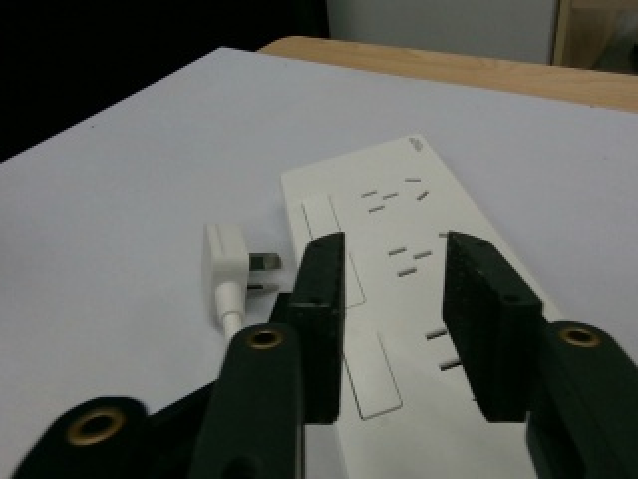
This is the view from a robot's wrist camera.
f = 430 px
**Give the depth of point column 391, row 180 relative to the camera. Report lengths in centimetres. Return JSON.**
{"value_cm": 21.8}

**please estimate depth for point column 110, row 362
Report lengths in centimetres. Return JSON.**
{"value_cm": 20.8}

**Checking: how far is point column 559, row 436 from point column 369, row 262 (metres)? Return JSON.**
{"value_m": 0.121}

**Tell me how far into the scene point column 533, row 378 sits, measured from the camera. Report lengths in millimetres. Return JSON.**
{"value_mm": 72}

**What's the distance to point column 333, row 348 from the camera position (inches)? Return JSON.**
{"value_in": 3.0}

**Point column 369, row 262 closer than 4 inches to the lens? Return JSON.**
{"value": false}

